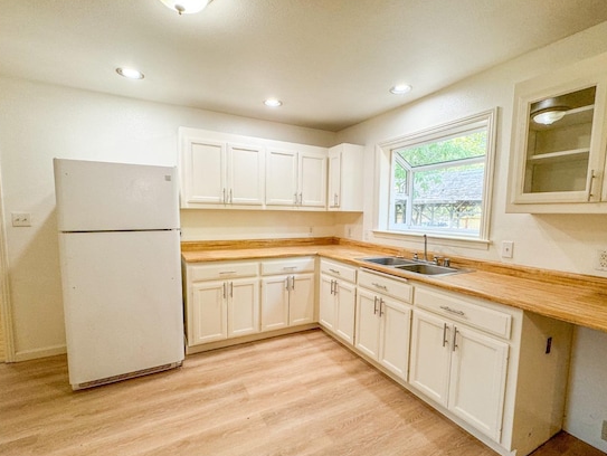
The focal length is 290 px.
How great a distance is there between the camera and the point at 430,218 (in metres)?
2.84

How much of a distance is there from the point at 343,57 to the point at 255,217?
6.30 feet

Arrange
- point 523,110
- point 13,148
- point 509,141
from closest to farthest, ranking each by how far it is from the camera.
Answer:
point 523,110, point 509,141, point 13,148

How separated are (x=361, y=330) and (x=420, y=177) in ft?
5.39

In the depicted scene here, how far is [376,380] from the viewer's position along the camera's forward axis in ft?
7.41

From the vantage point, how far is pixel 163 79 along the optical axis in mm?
2424

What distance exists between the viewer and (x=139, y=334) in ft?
7.40

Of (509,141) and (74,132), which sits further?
(74,132)

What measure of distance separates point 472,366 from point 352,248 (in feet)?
6.35

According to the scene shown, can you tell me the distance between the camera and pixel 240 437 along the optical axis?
167 cm

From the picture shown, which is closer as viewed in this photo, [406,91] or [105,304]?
[105,304]

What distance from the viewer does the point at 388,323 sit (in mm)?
2200

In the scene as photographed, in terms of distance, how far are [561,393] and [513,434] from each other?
511mm

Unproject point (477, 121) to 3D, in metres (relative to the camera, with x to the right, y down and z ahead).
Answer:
(1.34, -0.81, 2.26)

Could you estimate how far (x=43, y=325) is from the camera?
8.45ft

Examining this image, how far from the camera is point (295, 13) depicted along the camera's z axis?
5.29ft

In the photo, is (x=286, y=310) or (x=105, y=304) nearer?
(x=105, y=304)

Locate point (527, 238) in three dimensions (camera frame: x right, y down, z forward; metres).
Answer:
(1.49, 0.08, 1.93)

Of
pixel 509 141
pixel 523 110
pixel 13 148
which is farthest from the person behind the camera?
pixel 13 148

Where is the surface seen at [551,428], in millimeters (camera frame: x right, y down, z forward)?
(1463, 1186, 1657)

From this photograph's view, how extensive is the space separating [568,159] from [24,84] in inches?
154

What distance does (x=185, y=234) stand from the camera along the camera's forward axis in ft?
10.0

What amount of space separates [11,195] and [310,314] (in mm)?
2848
